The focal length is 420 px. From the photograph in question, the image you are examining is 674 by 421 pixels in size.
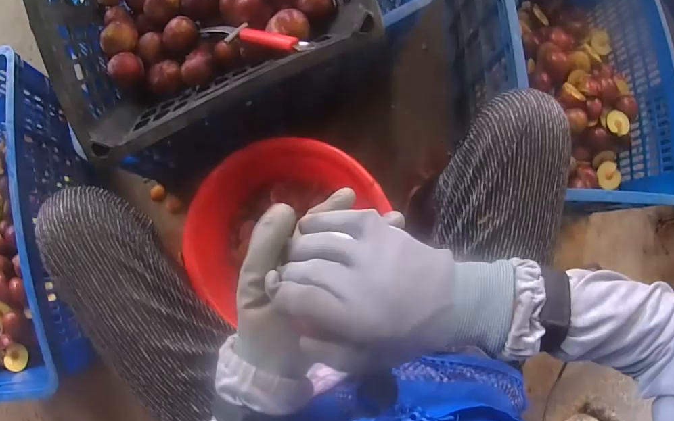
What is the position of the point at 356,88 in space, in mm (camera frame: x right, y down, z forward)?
(35, -222, 730)

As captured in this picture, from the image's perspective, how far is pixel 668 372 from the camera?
7.86 inches

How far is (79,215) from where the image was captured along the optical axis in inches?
12.98

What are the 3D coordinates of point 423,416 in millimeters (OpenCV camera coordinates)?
(49, 116, 210)

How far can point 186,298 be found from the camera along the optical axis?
0.391 meters

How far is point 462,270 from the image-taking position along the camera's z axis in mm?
261

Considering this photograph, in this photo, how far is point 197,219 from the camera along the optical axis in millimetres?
537

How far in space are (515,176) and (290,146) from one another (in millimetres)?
305

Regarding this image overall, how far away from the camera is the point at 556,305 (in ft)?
0.778

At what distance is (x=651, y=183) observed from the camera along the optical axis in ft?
2.026

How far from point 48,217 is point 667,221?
1217 millimetres

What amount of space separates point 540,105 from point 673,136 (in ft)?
1.561

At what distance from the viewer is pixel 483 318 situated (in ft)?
0.798

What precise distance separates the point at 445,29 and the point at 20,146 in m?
0.838

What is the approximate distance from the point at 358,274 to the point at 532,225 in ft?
0.671

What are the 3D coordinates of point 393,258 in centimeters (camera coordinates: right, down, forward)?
(3.3, 2.8, 24.0)

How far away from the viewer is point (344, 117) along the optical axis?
79.2 centimetres
